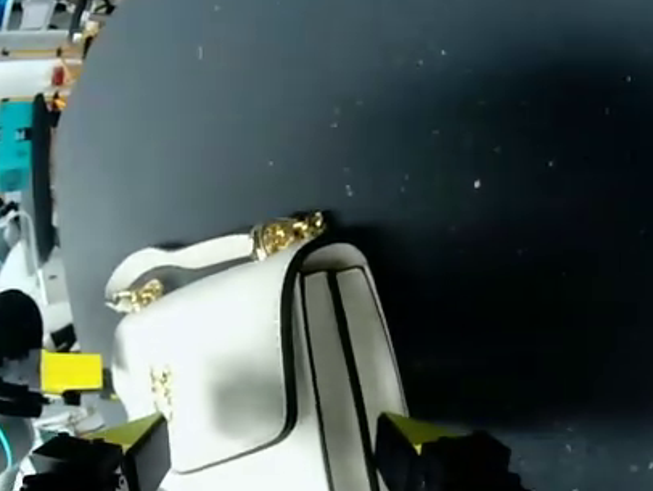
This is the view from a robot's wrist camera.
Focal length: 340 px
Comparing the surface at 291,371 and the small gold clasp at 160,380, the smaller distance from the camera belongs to the surface at 291,371.
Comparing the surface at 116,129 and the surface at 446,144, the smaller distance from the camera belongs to the surface at 446,144.
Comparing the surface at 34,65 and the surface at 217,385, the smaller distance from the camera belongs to the surface at 217,385.
